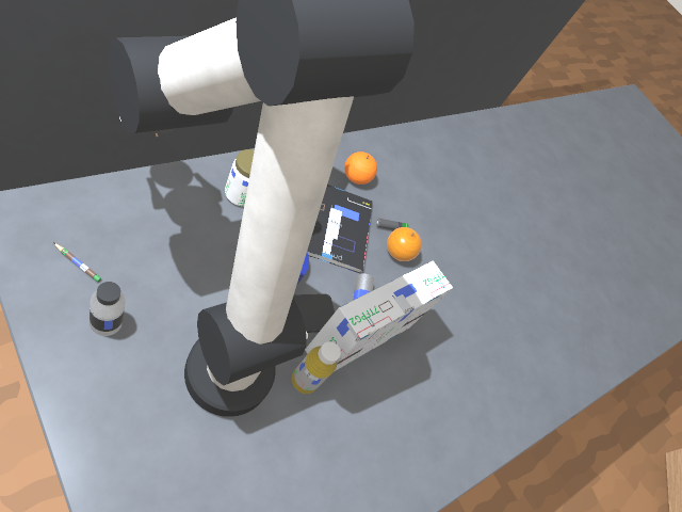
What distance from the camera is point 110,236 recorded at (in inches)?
35.73

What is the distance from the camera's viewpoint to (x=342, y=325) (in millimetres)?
816

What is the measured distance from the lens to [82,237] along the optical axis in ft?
2.92

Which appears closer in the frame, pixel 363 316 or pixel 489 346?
pixel 363 316

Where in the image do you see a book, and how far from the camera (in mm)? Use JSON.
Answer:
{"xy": [341, 229], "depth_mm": 1076}

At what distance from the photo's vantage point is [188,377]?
80.4 cm

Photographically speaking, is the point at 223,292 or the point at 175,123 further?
the point at 223,292

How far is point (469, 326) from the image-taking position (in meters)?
1.08

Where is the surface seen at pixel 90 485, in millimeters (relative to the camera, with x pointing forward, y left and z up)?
(716, 319, -292)

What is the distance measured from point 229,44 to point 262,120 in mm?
70

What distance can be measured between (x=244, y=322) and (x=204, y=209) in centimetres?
39.0

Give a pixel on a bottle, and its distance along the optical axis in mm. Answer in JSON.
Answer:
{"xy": [315, 367], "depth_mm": 820}

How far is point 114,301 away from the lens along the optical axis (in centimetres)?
75.8

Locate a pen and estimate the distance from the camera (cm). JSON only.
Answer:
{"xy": [78, 262], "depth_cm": 85.6}

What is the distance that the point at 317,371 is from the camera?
2.697 ft

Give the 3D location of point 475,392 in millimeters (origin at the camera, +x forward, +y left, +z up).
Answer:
(1010, -242, -244)

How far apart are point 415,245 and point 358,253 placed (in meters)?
0.11

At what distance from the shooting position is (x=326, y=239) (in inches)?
41.34

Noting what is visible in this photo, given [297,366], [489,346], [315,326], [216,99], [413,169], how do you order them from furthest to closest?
1. [413,169]
2. [489,346]
3. [315,326]
4. [297,366]
5. [216,99]

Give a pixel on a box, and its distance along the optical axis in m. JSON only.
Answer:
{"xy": [383, 313], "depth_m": 0.830}

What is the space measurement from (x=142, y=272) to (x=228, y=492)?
0.36 m
